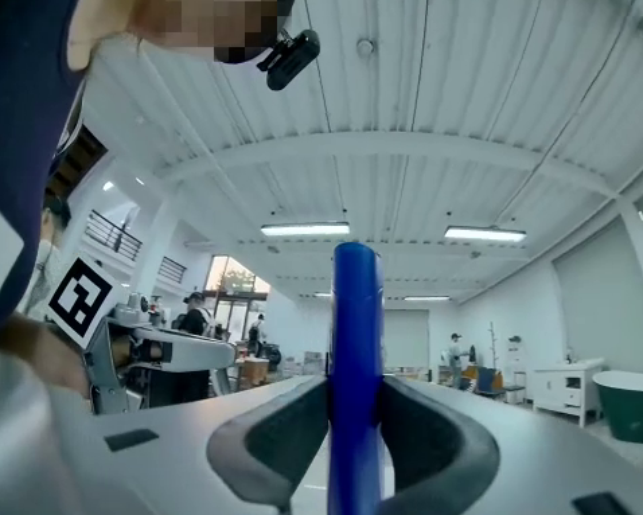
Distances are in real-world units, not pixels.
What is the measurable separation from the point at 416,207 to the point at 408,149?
103.1 centimetres

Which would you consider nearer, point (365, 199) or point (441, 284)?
point (365, 199)

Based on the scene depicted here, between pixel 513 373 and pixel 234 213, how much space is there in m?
5.66

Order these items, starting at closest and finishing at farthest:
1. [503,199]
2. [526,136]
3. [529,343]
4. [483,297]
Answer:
[526,136] < [503,199] < [529,343] < [483,297]

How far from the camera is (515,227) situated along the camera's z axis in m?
2.08

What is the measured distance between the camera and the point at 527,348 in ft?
7.33

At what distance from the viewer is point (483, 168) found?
5.164 feet

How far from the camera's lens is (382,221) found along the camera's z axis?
8.844ft

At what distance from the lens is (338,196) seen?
7.845 ft

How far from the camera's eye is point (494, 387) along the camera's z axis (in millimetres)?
2372

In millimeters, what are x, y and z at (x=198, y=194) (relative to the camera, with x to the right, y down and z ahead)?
(-1656, -849, 2544)

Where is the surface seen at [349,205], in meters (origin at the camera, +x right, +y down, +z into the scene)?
(0.334, -0.665, 2.499)

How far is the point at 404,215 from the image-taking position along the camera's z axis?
2497mm

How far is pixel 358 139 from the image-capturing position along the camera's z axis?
1.58 meters

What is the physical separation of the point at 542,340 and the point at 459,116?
3679mm

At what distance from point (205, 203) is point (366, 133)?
2310 mm

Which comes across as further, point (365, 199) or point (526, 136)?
point (365, 199)

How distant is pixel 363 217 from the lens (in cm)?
267.1

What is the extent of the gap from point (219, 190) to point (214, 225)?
2.728 ft

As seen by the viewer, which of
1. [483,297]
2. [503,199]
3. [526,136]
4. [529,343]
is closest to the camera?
[526,136]

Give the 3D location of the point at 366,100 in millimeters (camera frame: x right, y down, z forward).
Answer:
(302, -1245, 1355)

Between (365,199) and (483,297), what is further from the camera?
(483,297)

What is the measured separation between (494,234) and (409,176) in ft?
4.41
